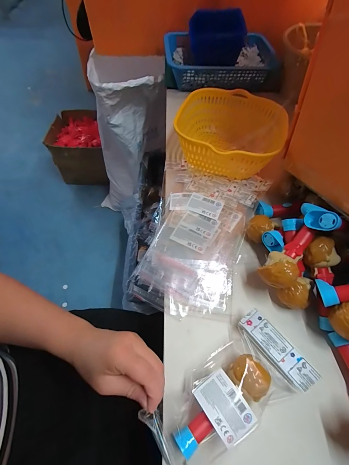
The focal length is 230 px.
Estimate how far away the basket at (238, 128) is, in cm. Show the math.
Endpoints: (173, 128), (289, 128)
True size ≈ 22.3 cm
Apparent size = 289 - 173 = 116 px
Depth = focal length * true size / apparent size = 230 * 22.3 / 116 = 44.2 cm
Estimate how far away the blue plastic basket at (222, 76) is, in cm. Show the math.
Endpoints: (165, 61), (280, 62)
True size ≈ 31.0 cm
Apparent size = sqrt((280 - 165)^2 + (62 - 61)^2) = 115 px
Depth = focal length * true size / apparent size = 230 * 31.0 / 115 = 62.0 cm
